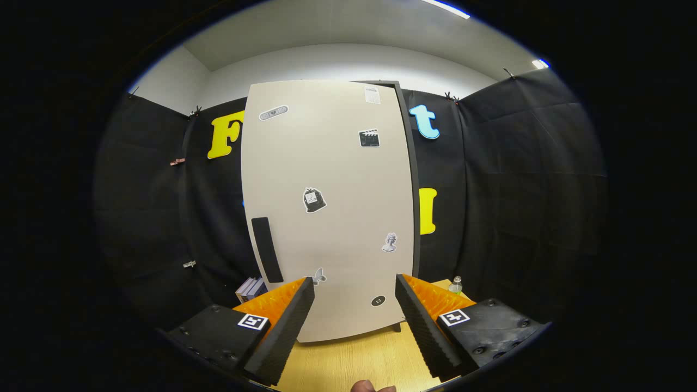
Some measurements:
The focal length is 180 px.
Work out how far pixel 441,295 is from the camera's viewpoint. approx. 9.3 centimeters
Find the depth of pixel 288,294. approx. 10.4 centimeters
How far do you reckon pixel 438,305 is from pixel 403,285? approx. 4.0 centimeters
